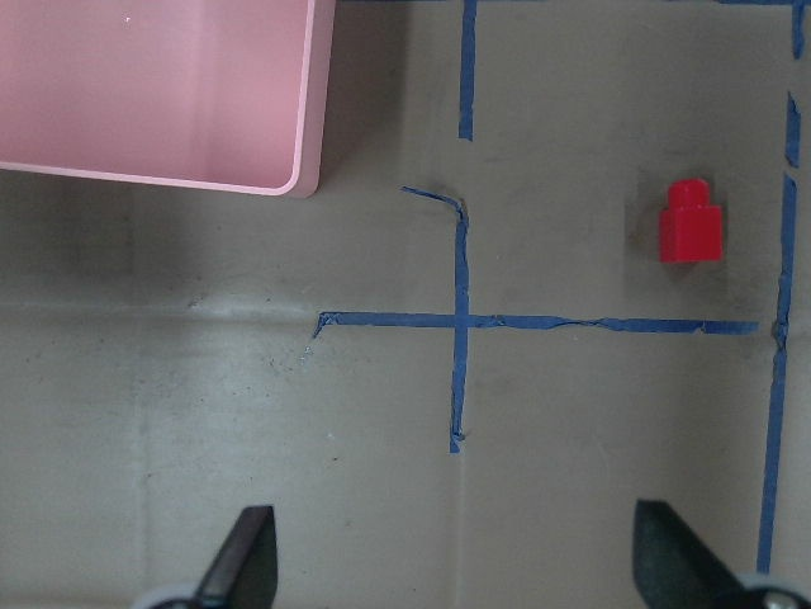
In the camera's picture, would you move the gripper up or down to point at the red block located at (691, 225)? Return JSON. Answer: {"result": "up"}
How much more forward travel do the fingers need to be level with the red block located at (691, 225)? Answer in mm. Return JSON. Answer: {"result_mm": 255}
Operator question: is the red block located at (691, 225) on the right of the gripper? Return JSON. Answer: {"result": true}
